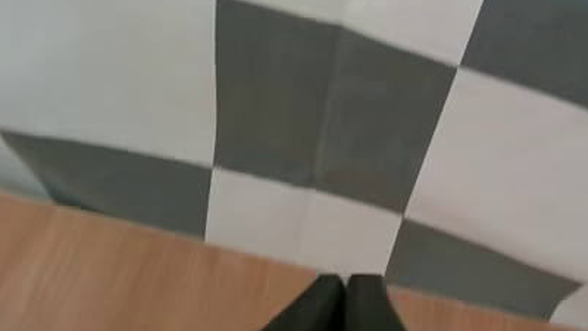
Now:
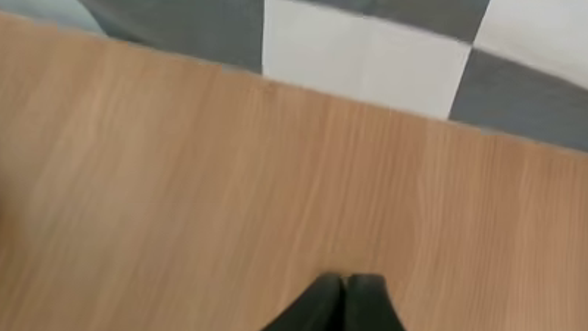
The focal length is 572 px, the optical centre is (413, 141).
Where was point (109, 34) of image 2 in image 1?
[57, 202]
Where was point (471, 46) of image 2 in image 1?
[402, 216]
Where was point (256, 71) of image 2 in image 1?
[199, 237]
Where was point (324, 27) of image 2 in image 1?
[266, 197]
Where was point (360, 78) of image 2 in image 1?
[299, 244]
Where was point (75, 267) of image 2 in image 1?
out of view
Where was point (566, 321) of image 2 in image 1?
out of view
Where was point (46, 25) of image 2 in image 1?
out of view
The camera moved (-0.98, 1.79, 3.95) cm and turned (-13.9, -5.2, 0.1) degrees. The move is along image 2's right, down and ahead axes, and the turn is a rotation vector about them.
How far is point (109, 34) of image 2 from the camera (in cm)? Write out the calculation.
Match in image 1: (57, 202)
Lens distortion: small
Without the rotation = (57, 202) rotated by (13.9, 5.2, -0.1) degrees = (124, 63)
Disparity in y = 63 - 34 = 29 px
Pixels from centre = 63 - 141 = -78 px
Depth = (focal length * move down - pixels from centre * move ahead) / disparity = (572 * 1.79 - (-78) * 3.95) / 29 = (1023.88 - (-308.1)) / 29 = 1331.98 / 29 = 45.9 cm
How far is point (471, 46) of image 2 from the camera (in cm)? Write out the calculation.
Match in image 1: (402, 216)
Lens distortion: small
Without the rotation = (402, 216) rotated by (13.9, 5.2, -0.1) degrees = (454, 76)
Disparity in y = 76 - 46 = 30 px
Pixels from centre = 76 - 141 = -65 px
Depth = (focal length * move down - pixels from centre * move ahead) / disparity = (572 * 1.79 - (-65) * 3.95) / 30 = (1023.88 - (-256.75)) / 30 = 1280.63 / 30 = 42.7 cm
